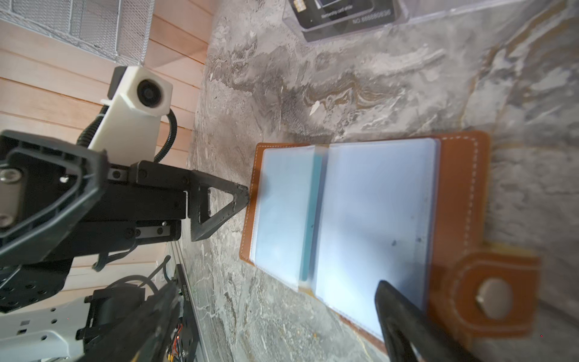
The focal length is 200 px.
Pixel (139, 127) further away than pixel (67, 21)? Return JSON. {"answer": false}
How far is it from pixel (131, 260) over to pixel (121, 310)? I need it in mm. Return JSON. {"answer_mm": 375}
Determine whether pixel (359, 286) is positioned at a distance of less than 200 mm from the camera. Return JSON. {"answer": true}
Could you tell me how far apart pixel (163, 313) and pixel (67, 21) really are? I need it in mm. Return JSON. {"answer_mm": 538}
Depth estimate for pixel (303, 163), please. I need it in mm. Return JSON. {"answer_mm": 149}
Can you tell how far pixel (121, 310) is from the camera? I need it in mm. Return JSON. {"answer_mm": 325}
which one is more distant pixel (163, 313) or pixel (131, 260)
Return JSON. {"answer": "pixel (131, 260)"}
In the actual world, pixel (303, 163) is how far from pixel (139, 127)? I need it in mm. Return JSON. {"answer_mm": 146}
